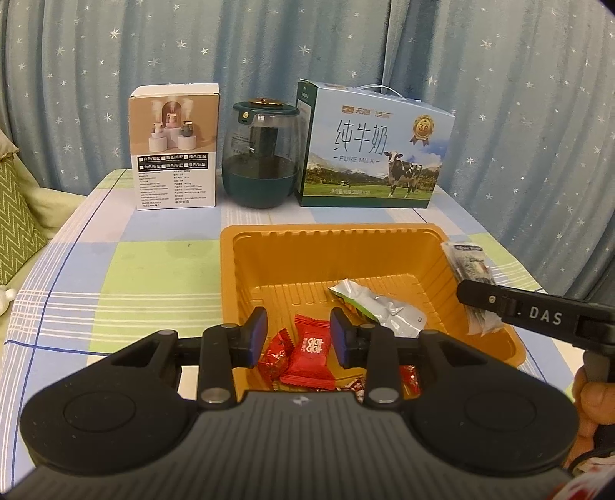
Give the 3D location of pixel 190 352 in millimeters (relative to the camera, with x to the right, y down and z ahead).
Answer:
(-38, 38, 90)

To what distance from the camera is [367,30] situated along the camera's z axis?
0.466 m

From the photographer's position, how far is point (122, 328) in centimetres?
24.4

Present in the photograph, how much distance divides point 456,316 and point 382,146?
0.297 metres

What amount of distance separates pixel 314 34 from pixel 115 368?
2.511ft

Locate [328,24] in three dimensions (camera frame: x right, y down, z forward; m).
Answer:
(0.068, -0.523, 0.536)

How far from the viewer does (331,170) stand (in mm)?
458

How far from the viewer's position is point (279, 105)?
393 mm

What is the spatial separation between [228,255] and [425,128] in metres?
0.405

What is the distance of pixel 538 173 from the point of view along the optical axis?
26.98 inches

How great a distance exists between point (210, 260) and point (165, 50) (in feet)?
2.040

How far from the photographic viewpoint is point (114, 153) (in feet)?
2.423

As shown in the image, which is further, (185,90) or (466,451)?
(185,90)

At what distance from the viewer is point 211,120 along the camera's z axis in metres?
0.368

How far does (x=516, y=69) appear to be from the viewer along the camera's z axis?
1.618 ft

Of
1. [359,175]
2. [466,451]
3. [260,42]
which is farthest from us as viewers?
[260,42]

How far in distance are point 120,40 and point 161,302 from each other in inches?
29.88

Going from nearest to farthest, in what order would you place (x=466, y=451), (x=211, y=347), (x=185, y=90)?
(x=466, y=451)
(x=211, y=347)
(x=185, y=90)

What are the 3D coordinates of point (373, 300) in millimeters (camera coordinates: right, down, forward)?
(75, 59, 287)

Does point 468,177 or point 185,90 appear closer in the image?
point 185,90

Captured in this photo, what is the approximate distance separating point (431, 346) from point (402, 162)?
17.94 inches

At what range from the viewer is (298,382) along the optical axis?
0.221 metres

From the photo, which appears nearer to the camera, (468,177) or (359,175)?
(359,175)
